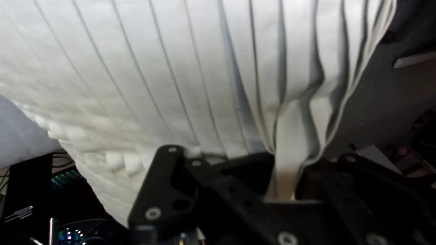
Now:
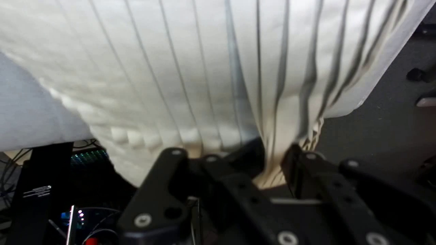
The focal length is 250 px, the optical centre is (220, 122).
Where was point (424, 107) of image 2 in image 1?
[401, 67]
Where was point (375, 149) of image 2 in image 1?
[363, 118]
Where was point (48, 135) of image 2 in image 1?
[12, 151]
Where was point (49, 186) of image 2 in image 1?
[31, 206]
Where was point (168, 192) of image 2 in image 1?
on the gripper
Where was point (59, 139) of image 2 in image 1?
[27, 154]
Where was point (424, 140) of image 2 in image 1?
[408, 100]
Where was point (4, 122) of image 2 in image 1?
out of view
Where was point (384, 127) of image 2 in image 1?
[367, 94]
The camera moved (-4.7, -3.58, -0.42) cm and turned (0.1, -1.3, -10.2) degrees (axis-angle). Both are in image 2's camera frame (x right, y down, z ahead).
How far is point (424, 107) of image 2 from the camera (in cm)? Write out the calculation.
In image 1: (401, 67)
Lens distortion: small
Without the rotation = (401, 67) rotated by (-0.1, 1.3, 10.2) degrees = (417, 100)
Disparity in x = 417 − 424 = -7 px, too small to triangulate
Depth ≈ 164.5 cm
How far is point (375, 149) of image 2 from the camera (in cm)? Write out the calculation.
In image 1: (363, 118)
Lens distortion: small
Without the rotation = (363, 118) rotated by (-0.1, 1.3, 10.2) degrees = (369, 145)
Disparity in x = 369 − 375 = -6 px, too small to triangulate
Depth ≈ 190.2 cm
